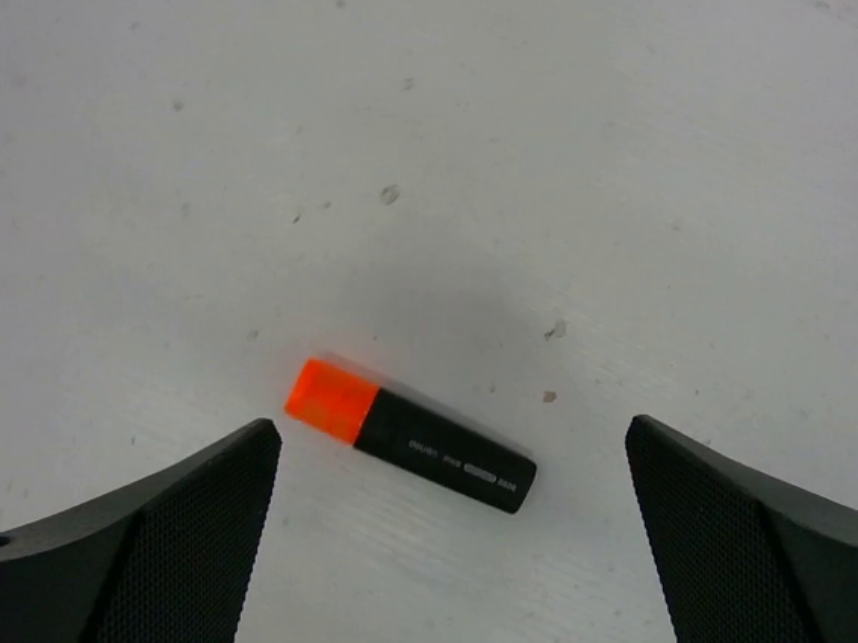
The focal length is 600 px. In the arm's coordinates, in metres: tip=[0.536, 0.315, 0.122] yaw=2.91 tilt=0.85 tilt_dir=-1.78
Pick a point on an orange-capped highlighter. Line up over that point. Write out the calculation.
Orange-capped highlighter: pixel (333, 400)
Spot straight below the gripper: (462, 381)
Offset right in the image ~ -0.051 m
Offset up in the image ~ -0.007 m
Image right, in the arm's axes = (cos(yaw), sin(yaw)) = (cos(2.91), sin(2.91)) = (-0.973, 0.230)
Image up, in the arm's axes = (-sin(yaw), cos(yaw)) = (-0.230, -0.973)
Move = offset right * image right + offset up * image up = -0.051 * (-0.973, 0.230) + (-0.007) * (-0.230, -0.973) = (0.051, -0.005) m
Target = tip + move = (0.536, 0.315) + (0.051, -0.005) = (0.587, 0.310) m
Distance to move = sqrt(0.051**2 + (-0.005)**2) = 0.051 m
Already lined up (within 0.02 m)? 0.051 >= 0.02, so no
